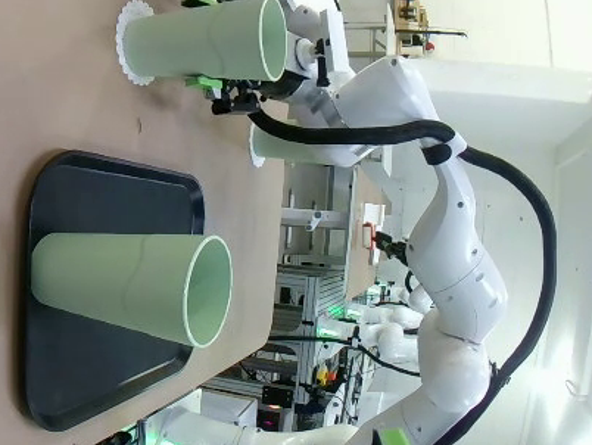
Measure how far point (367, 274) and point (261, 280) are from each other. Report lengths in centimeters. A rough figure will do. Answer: 185
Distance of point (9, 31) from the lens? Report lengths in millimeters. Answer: 366
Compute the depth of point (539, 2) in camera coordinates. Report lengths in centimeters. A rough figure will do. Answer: 388
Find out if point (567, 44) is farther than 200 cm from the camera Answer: Yes
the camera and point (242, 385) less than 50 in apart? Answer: No
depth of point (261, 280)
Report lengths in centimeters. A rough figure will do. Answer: 103
